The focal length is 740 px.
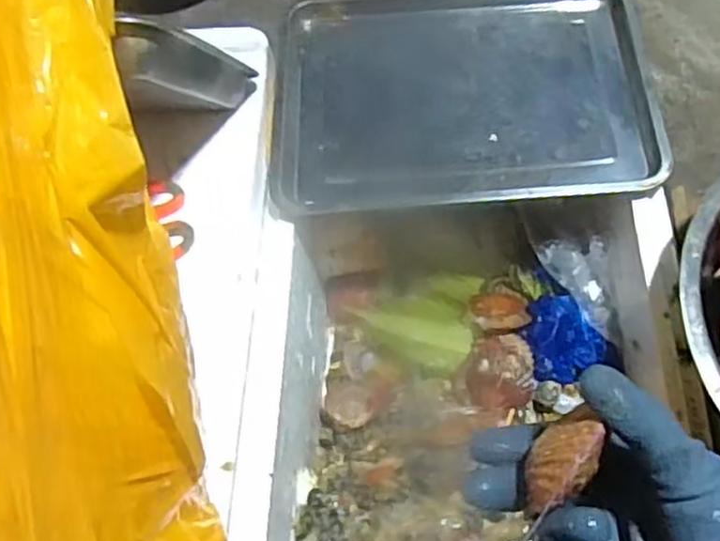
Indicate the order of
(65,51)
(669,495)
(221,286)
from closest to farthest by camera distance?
(669,495), (65,51), (221,286)

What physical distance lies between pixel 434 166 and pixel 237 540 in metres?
0.391

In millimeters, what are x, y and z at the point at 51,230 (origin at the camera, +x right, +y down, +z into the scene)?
(-146, -19, 381)

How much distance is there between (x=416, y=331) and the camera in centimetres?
79.2

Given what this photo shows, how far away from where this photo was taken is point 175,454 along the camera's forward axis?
50.3cm

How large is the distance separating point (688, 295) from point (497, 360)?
0.205m

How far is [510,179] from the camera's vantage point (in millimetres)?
726

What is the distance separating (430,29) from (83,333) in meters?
0.568

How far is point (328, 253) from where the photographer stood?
0.827 m

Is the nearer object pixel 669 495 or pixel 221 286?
pixel 669 495

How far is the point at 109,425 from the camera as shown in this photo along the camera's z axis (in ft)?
1.358

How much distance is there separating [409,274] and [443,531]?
1.086ft

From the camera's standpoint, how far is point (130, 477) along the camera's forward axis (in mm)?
429

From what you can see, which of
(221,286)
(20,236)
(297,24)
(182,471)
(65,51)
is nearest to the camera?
(20,236)

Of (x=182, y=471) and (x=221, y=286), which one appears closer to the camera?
(x=182, y=471)

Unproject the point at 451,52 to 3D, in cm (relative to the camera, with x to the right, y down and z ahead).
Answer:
(10.4, -24.0, 80.6)

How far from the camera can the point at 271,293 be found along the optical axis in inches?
28.32

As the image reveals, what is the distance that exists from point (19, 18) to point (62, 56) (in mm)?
25

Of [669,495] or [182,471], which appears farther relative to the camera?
[182,471]

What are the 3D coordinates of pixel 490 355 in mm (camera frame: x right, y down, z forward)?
(129, 82, 707)

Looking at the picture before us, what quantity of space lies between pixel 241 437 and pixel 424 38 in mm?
466

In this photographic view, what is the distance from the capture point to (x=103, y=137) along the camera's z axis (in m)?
0.395

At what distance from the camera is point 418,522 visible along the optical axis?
66.5 cm
